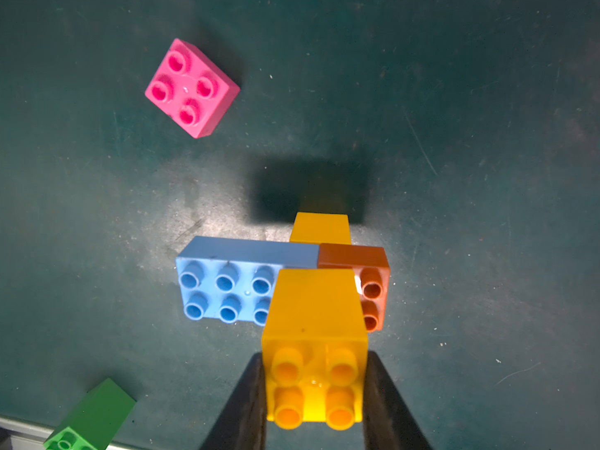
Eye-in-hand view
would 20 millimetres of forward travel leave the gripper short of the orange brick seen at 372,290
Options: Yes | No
Yes
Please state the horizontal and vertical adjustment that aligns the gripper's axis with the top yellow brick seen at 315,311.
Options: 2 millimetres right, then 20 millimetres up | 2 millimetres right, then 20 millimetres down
2 millimetres right, then 20 millimetres up
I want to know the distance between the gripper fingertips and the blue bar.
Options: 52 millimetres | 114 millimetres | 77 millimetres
52 millimetres
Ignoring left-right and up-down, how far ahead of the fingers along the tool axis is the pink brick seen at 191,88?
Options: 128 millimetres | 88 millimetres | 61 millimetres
88 millimetres
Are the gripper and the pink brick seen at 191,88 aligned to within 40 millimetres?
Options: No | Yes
No
